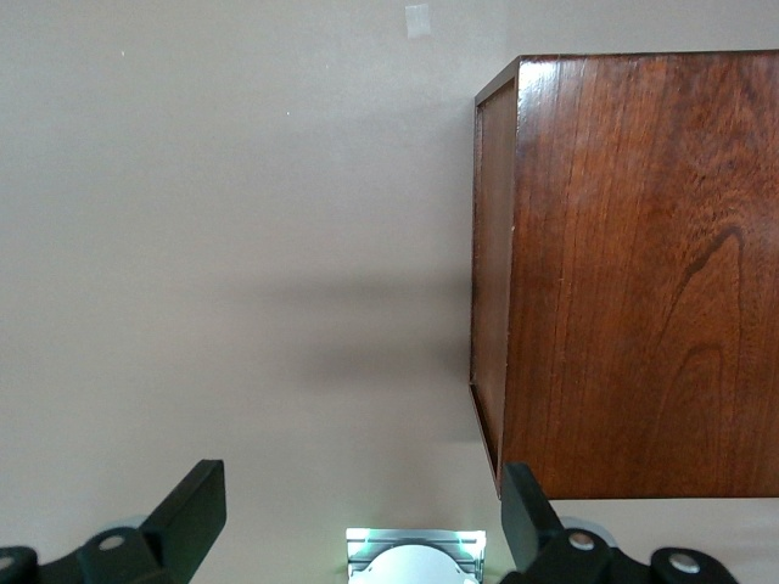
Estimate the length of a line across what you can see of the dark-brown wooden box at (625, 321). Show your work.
Physical span ≈ 34.1 cm
Opposite edges: (625, 55), (625, 497)
Span in pixels = 497 - 55 = 442 px
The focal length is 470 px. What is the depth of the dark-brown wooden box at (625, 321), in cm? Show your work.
Depth = focal length × physical span / span in pixels = 470 × 34.1 / 442 = 36.3 cm
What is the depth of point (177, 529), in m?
0.118
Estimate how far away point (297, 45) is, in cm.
49.6
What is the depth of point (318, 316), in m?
0.578
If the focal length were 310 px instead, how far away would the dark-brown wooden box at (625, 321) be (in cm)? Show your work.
Depth = focal length × physical span / span in pixels = 310 × 34.1 / 442 = 23.9 cm
